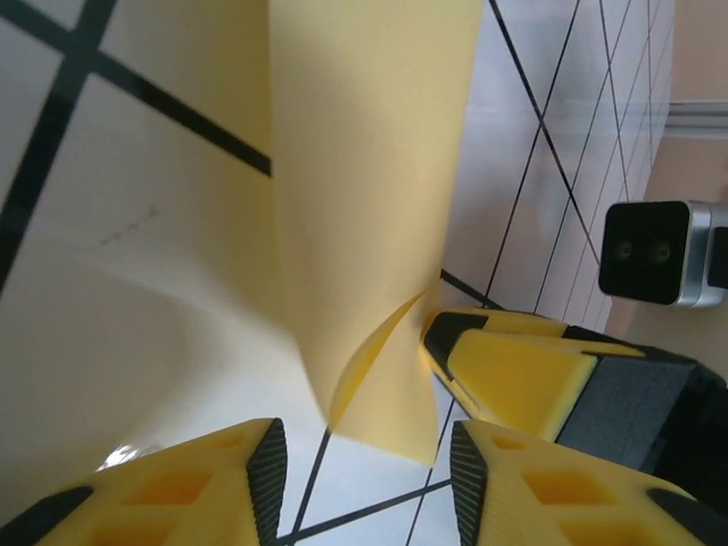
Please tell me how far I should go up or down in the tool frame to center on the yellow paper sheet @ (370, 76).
6.7 cm up.
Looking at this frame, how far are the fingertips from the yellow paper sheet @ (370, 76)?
About 9.2 cm.
